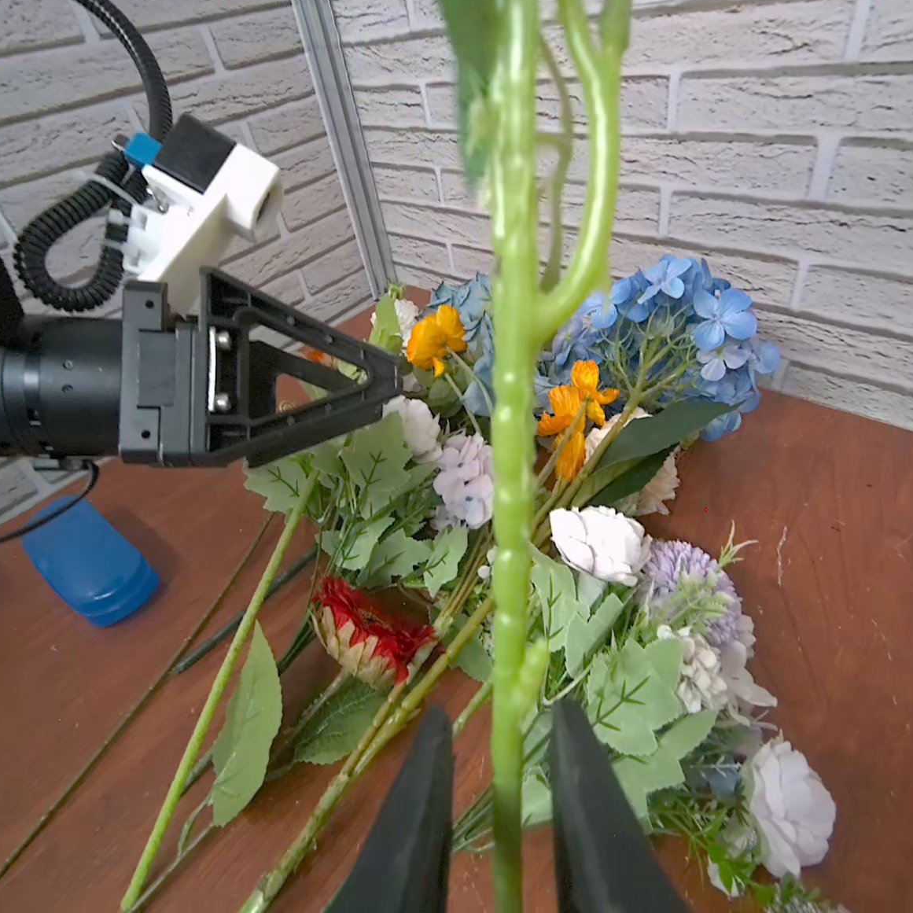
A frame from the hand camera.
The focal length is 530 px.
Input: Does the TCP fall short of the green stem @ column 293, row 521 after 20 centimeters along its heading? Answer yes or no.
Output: Yes
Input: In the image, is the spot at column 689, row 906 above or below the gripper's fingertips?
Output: In the image, the spot at column 689, row 906 is below the gripper's fingertips.
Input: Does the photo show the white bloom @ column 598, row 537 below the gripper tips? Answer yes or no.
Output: No.
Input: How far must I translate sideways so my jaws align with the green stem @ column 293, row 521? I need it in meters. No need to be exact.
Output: About 0.14 meters left, I think.
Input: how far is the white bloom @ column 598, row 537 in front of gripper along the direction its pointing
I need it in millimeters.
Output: 166 millimeters more.
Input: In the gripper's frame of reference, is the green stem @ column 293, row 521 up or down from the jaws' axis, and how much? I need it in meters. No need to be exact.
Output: The gripper's vertical error to the green stem @ column 293, row 521, expressed in its own frame, is 0.14 meters down.
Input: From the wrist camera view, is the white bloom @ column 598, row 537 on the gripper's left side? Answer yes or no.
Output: No
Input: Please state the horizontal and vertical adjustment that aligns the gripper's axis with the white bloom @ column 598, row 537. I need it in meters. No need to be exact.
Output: Move the gripper 0.05 meters right and 0.09 meters down.
